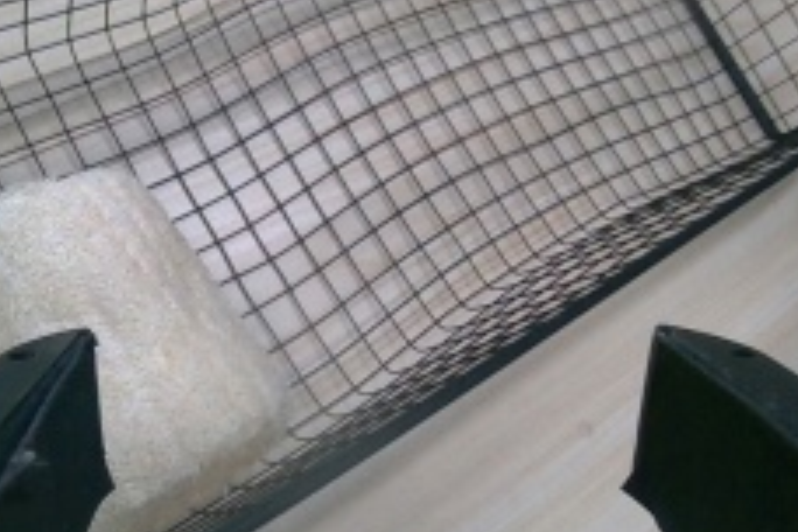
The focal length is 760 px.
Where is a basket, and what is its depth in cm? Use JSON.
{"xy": [439, 106], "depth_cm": 28.6}
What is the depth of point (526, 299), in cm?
26.2
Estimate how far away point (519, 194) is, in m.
0.29
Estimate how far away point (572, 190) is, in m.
0.30
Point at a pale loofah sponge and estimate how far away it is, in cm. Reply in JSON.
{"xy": [64, 257], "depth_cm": 16.4}
